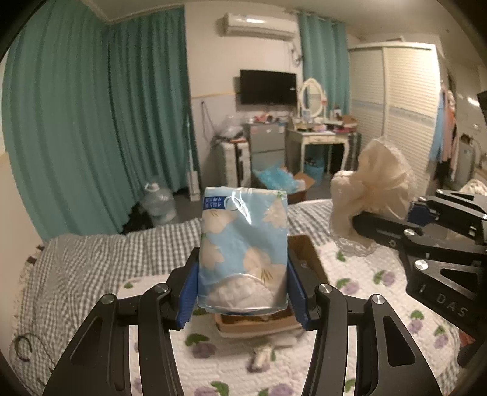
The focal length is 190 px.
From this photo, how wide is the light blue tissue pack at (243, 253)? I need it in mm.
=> 46 mm
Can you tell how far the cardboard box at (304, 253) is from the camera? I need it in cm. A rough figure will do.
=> 42 cm
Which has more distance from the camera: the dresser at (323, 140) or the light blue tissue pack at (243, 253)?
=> the dresser
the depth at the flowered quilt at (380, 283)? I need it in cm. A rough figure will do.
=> 35 cm
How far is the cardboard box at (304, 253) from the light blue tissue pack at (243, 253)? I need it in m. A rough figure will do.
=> 0.38 m
